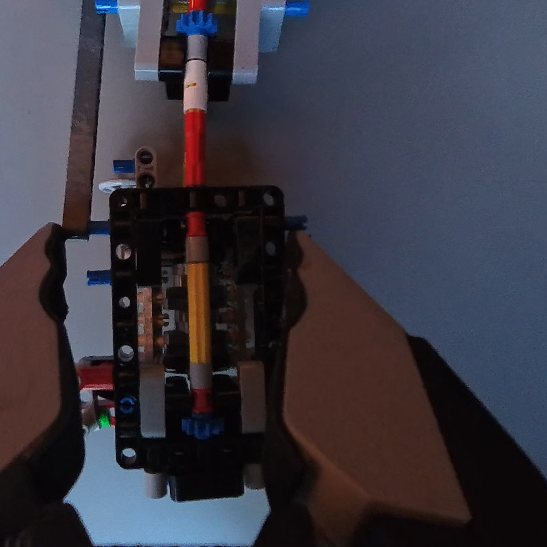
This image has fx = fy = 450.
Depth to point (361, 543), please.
about 6.8 centimetres

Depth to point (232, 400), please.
about 14.1 centimetres

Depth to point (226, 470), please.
about 13.9 centimetres

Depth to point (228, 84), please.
about 14.9 centimetres

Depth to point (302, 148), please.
about 19.5 centimetres

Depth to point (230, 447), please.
about 14.0 centimetres

